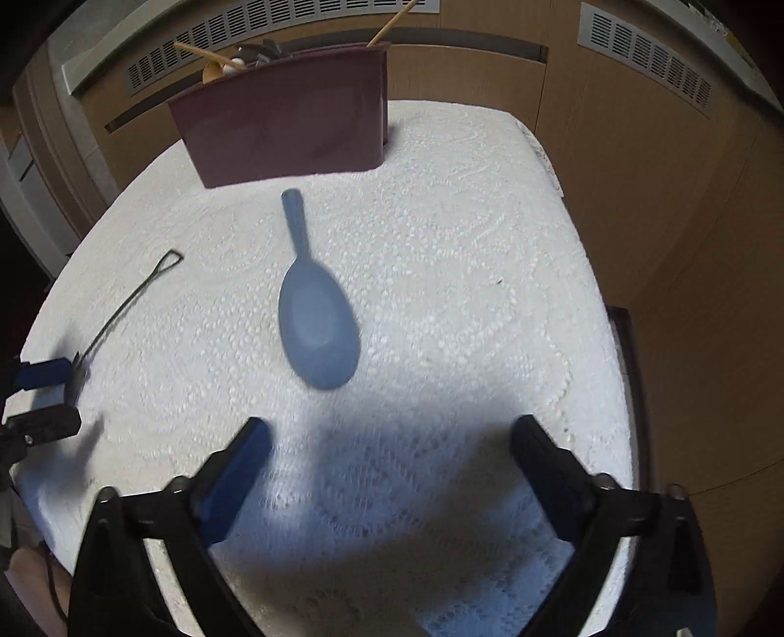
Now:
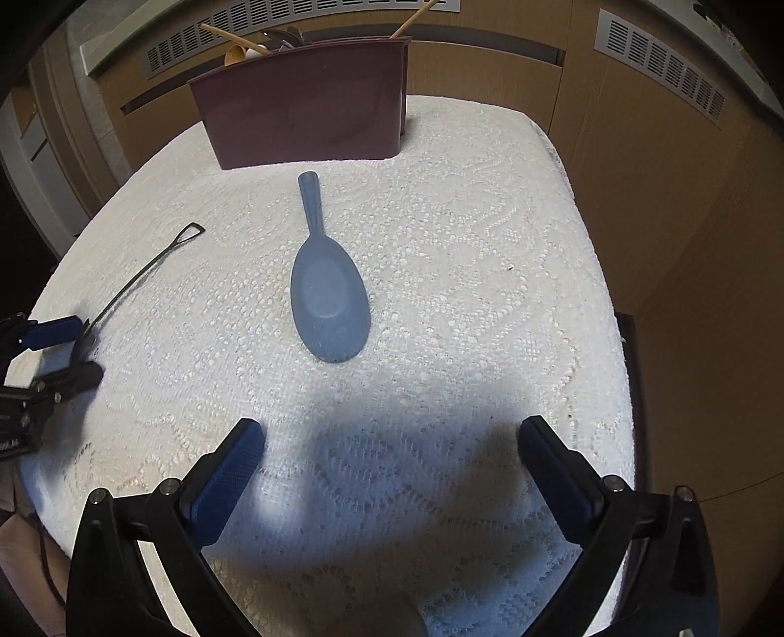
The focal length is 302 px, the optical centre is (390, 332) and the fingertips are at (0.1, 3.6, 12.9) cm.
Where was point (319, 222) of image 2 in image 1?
[304, 243]
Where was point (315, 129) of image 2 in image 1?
[296, 144]
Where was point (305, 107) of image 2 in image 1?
[284, 121]
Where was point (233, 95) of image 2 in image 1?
[212, 112]
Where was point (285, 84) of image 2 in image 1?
[262, 99]
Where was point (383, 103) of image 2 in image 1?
[363, 113]
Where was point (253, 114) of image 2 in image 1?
[232, 132]
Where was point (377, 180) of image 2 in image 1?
[360, 193]
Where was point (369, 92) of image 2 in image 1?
[349, 102]
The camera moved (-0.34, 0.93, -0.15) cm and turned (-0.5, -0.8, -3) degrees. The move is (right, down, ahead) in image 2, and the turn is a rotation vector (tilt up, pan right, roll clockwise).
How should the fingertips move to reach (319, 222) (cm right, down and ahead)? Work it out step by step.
Same point in image 1: (304, 243)
Lens distortion: too large to triangulate
Estimated depth ≈ 17.5 cm
Right of the camera ≈ -4.4 cm
Down from the camera ≈ -6.9 cm
Offset = (right, down, depth) - fingertips = (-4.4, -6.9, 17.5) - (0.1, 3.6, 12.9) = (-4.5, -10.5, 4.6) cm
Would the fingertips close on that exact spot? no
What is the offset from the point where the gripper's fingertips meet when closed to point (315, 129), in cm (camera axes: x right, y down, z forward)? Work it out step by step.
Same point in image 1: (296, 144)
Lens distortion: too large to triangulate
Estimated depth ≈ 19.6 cm
Right of the camera ≈ -6.0 cm
Down from the camera ≈ -16.2 cm
Offset = (right, down, depth) - fingertips = (-6.0, -16.2, 19.6) - (0.1, 3.6, 12.9) = (-6.1, -19.8, 6.7) cm
Would the fingertips close on that exact spot? no
